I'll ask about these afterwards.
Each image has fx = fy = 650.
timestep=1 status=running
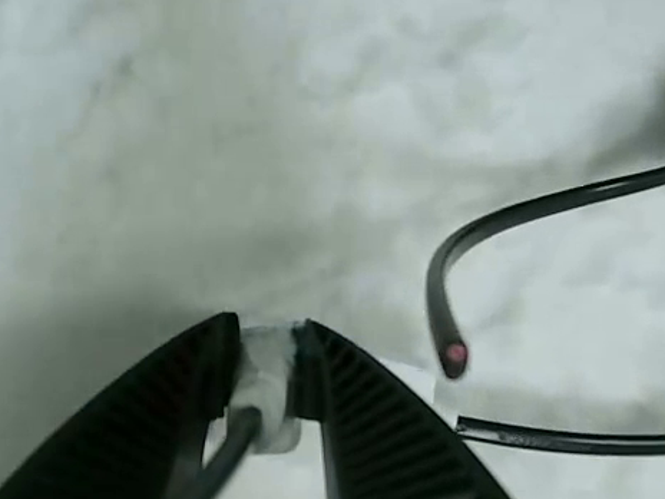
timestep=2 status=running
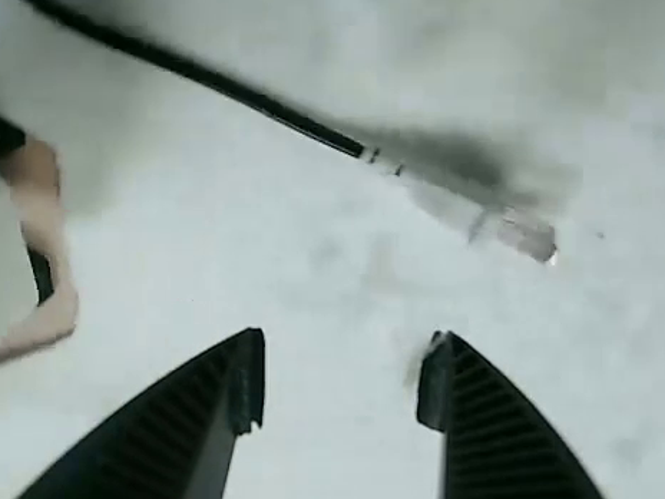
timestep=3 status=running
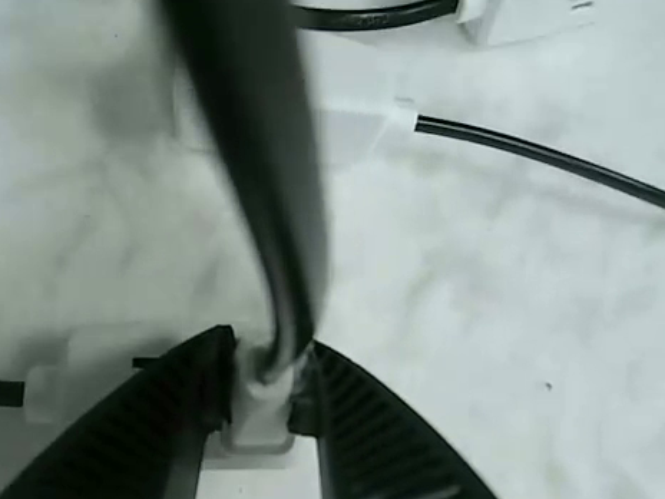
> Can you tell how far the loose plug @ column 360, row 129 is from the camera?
0.164 meters
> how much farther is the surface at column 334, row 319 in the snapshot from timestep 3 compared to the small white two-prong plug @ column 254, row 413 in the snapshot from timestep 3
0.034 meters
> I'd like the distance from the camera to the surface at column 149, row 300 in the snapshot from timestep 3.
0.150 meters
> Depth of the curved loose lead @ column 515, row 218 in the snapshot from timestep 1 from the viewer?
0.169 meters
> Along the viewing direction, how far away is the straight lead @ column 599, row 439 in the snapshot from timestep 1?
0.164 meters
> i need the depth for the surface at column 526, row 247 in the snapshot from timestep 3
0.170 meters
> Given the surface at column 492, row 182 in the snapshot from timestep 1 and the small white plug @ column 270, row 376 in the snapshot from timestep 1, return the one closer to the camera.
the small white plug @ column 270, row 376 in the snapshot from timestep 1
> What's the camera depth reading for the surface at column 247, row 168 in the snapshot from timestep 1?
0.175 meters
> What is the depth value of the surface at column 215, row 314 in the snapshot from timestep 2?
0.205 meters
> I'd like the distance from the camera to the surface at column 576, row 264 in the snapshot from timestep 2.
0.194 meters
